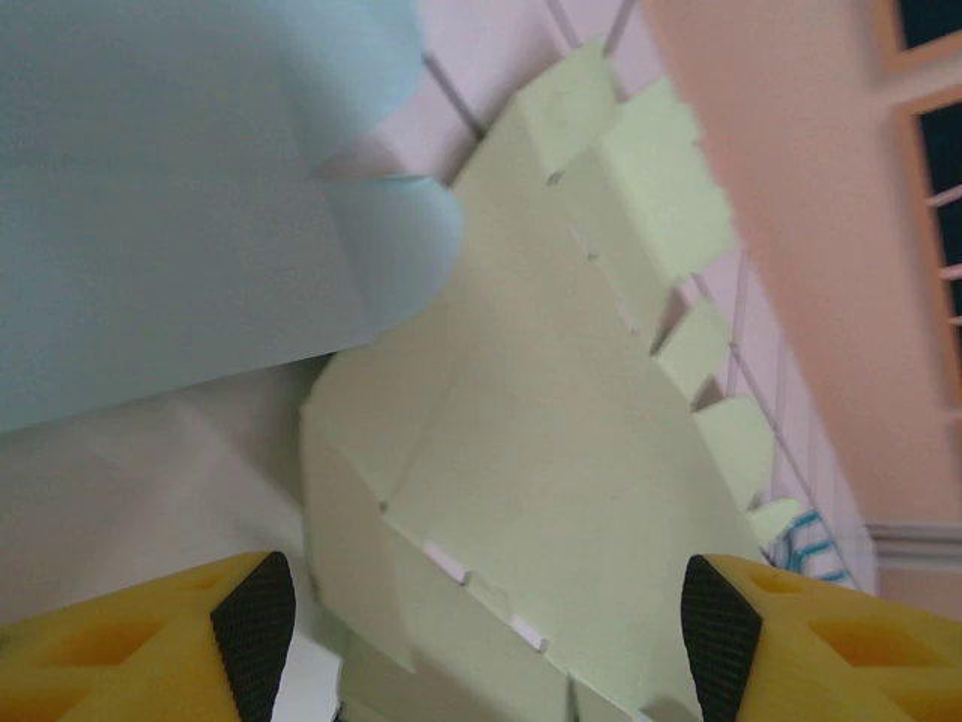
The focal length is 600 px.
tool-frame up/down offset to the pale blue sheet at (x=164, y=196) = Up: 5 centimeters
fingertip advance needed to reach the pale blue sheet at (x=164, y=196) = 5 centimeters
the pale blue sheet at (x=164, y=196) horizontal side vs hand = Left
